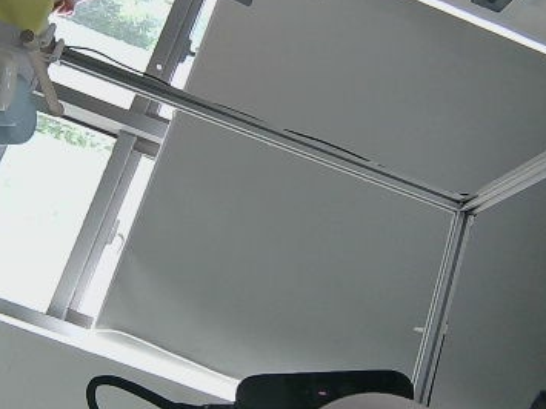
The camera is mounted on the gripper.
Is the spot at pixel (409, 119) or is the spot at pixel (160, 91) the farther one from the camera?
spot at pixel (409, 119)
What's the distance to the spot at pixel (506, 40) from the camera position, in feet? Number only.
9.8
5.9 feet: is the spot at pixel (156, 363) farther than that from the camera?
yes
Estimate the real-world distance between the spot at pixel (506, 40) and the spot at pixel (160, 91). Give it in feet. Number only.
6.6
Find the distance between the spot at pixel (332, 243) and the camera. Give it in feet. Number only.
8.7
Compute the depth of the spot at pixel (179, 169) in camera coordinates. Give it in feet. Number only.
8.6
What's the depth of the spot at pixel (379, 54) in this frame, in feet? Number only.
9.5
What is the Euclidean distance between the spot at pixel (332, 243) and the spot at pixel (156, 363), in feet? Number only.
2.5
